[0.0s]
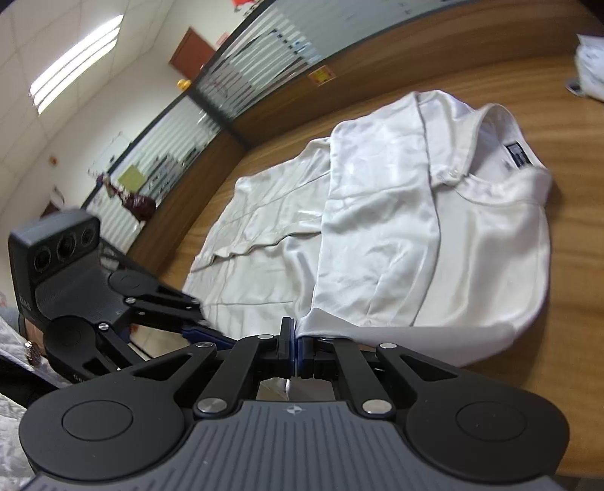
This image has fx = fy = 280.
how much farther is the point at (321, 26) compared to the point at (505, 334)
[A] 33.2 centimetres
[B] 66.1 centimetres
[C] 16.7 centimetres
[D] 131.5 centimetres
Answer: A
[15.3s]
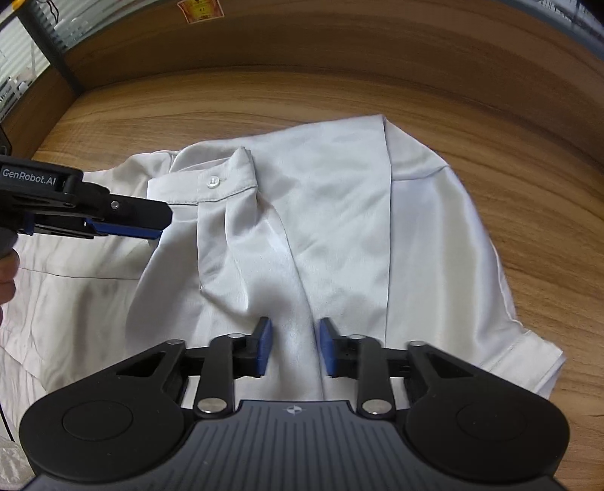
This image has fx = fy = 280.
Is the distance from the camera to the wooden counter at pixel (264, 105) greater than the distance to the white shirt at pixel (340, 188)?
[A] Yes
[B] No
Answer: A
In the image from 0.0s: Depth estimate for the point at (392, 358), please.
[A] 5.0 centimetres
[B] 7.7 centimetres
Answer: B
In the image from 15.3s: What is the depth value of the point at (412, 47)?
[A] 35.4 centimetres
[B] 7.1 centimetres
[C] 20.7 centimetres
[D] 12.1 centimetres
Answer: C
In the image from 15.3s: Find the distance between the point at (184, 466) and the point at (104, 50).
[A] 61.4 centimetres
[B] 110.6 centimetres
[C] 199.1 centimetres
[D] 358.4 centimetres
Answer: A
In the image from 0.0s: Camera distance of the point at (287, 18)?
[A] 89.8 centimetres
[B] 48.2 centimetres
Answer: B
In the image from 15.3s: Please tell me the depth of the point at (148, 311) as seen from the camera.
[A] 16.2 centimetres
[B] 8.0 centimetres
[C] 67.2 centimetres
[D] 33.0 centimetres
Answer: A
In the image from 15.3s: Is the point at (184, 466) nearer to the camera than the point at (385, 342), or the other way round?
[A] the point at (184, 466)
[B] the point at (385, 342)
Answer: A
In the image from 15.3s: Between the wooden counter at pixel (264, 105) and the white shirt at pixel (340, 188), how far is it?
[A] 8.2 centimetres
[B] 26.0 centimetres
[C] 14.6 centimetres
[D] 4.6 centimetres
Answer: C
